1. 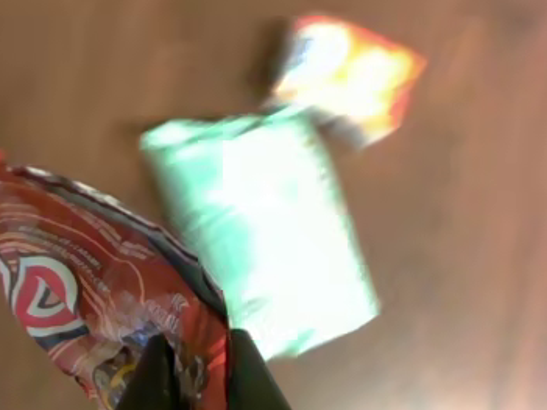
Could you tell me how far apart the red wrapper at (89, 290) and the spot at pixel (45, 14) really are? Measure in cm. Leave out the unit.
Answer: 24.5
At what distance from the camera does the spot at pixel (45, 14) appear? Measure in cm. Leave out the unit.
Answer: 28.5
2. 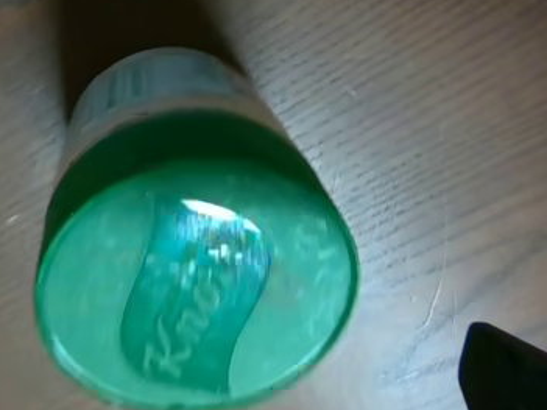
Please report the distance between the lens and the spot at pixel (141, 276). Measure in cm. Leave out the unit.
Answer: 9.5
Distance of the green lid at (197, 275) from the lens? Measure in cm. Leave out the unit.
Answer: 9.7
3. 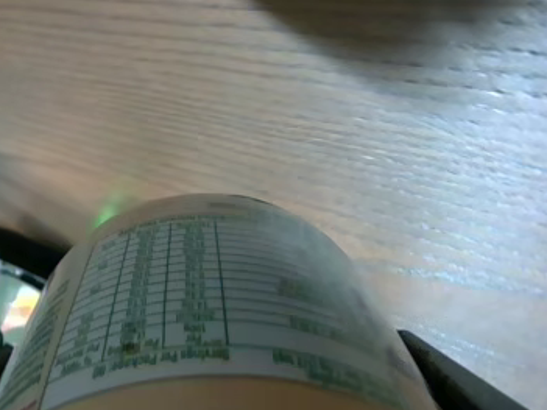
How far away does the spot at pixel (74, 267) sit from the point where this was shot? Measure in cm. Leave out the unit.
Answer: 8.5
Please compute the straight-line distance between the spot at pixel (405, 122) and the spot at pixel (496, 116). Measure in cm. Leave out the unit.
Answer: 1.8
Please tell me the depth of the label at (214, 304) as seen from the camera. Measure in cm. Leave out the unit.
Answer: 7.0
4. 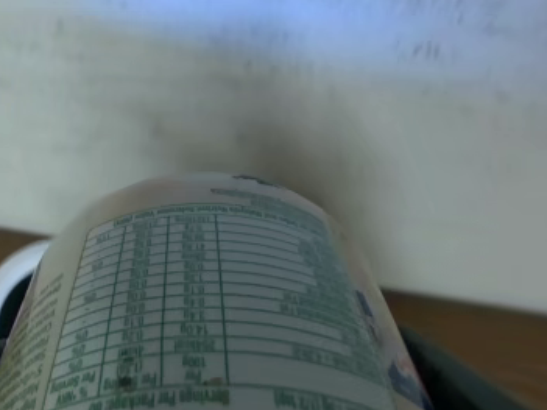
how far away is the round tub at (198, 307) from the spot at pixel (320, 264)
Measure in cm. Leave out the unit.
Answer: 2.4
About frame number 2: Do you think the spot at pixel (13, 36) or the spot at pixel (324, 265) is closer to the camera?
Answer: spot at pixel (324, 265)
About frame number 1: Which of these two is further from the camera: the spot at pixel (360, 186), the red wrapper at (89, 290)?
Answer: spot at pixel (360, 186)
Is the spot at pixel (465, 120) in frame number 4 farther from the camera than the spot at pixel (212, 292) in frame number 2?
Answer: yes
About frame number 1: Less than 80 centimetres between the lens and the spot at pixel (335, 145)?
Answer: yes
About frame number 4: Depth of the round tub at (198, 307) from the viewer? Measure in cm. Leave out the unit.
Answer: 6.7
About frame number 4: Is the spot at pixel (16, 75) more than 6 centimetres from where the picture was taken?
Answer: yes
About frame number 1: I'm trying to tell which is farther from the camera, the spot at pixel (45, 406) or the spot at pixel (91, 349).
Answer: spot at pixel (45, 406)
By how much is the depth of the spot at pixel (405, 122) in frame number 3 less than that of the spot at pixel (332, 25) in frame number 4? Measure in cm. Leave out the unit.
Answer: 2.8
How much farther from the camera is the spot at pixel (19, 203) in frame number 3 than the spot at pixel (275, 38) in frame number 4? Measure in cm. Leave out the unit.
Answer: 19.4
